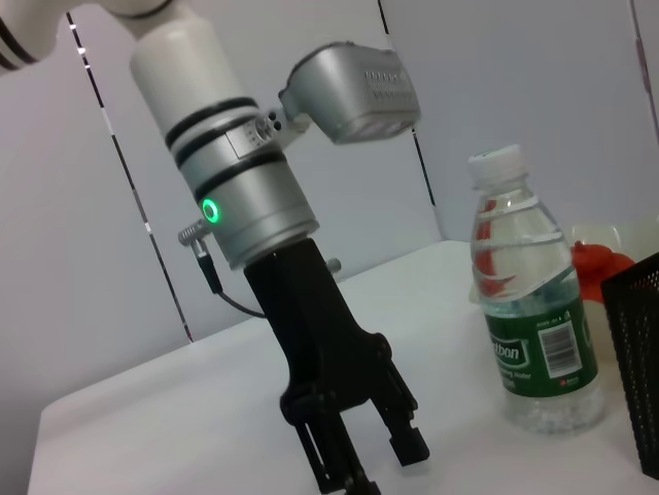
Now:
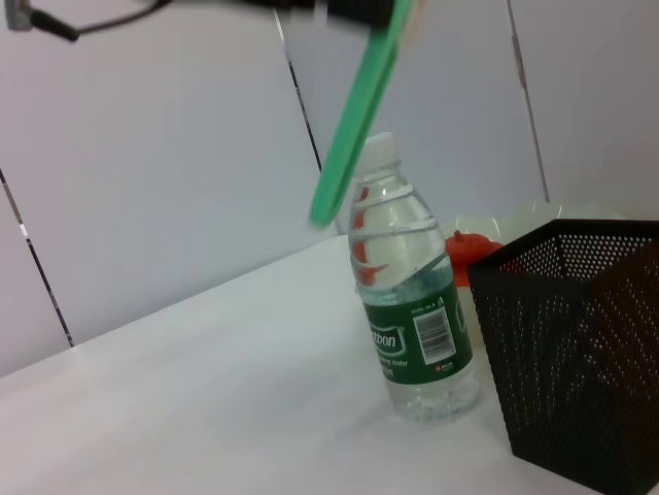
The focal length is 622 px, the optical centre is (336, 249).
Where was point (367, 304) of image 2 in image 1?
[488, 315]
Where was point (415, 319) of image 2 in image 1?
[540, 332]
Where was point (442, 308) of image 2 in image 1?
[568, 322]
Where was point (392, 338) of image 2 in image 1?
[515, 350]
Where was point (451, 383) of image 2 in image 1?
[574, 398]
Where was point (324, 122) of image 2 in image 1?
[430, 127]
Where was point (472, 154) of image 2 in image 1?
[589, 160]
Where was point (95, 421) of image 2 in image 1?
[218, 413]
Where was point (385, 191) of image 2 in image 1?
[510, 203]
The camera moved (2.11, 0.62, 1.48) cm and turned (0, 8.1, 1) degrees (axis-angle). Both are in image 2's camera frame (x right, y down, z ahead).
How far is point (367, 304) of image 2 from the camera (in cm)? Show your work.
In image 1: (488, 315)
Lens distortion: small
Without the rotation = (488, 315) rotated by (0, -8.1, -1) degrees = (398, 312)
Disparity in x = 398 - 367 = 31 px
Pixels from centre = 398 - 336 = 62 px
Depth = (focal length * move right - pixels from centre * move ahead) / disparity = (622 * 2.11 - 62 * 1.48) / 31 = (1312.42 - 91.76) / 31 = 1220.66 / 31 = 39.4 cm
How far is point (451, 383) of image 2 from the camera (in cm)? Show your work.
In image 1: (574, 398)
Lens distortion: small
Without the rotation = (574, 398) rotated by (0, -8.1, -1) degrees = (480, 388)
Disparity in x = 480 - 451 = 29 px
Pixels from centre = 480 - 336 = 144 px
Depth = (focal length * move right - pixels from centre * move ahead) / disparity = (622 * 2.11 - 144 * 1.48) / 29 = (1312.42 - 213.12) / 29 = 1099.3 / 29 = 37.9 cm
